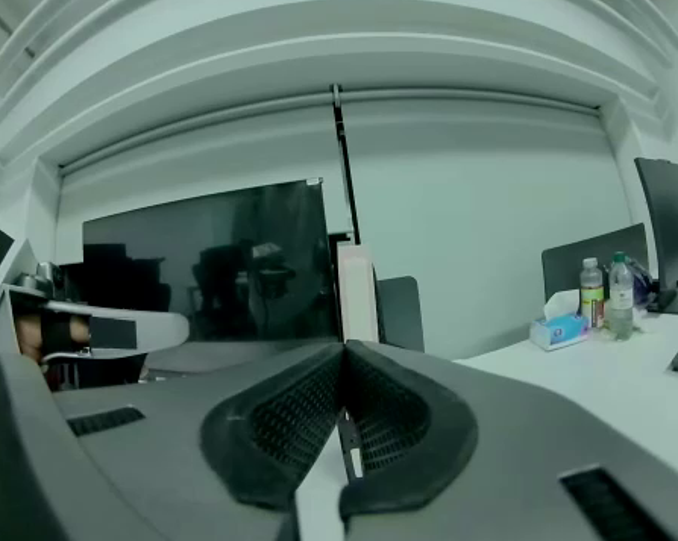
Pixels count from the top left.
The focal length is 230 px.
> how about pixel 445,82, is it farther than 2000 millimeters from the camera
no
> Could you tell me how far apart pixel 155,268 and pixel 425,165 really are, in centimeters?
about 90 centimeters
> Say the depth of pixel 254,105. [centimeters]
about 77 centimeters
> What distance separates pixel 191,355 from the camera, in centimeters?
about 40 centimeters
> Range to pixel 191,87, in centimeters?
about 62 centimeters
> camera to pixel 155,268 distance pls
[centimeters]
about 39 centimeters
